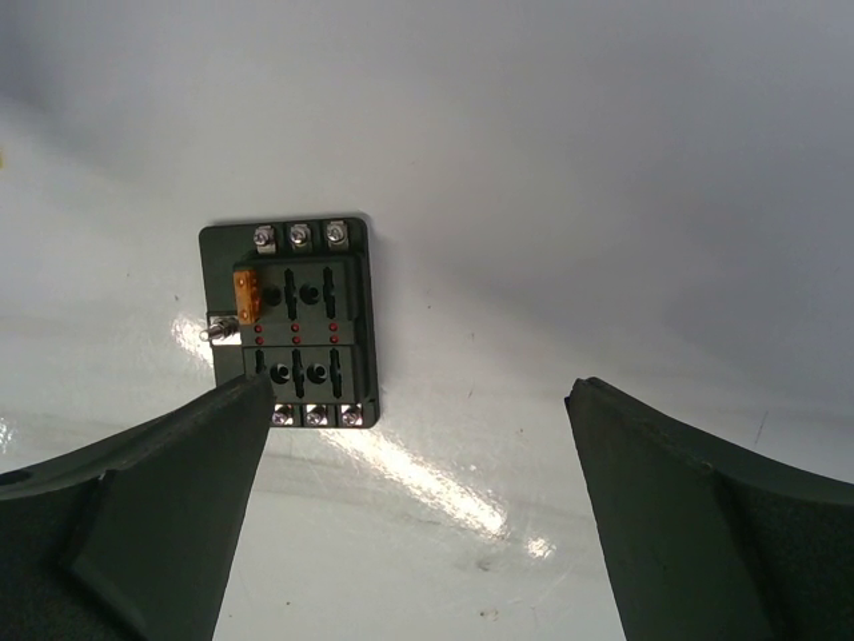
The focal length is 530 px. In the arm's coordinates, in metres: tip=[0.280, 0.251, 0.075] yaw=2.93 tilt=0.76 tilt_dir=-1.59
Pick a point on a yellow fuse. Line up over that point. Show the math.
Yellow fuse: pixel (247, 294)
Going straight down, the gripper lands at: (444, 349)
Error right in the image: about -0.068 m
Error up in the image: about 0.023 m
Image right, in the arm's axes = (cos(yaw), sin(yaw)) = (cos(2.93), sin(2.93)) = (-0.978, 0.210)
Image up, in the arm's axes = (-sin(yaw), cos(yaw)) = (-0.210, -0.978)
Move = error right * image right + error up * image up = -0.068 * (-0.978, 0.210) + 0.023 * (-0.210, -0.978) = (0.062, -0.037) m
Goal = tip + move = (0.280, 0.251) + (0.062, -0.037) = (0.342, 0.214) m
Distance to move = sqrt(0.062^2 + (-0.037)^2) = 0.072 m
Already lined up (within 0.02 m)? 0.072 >= 0.02, so no
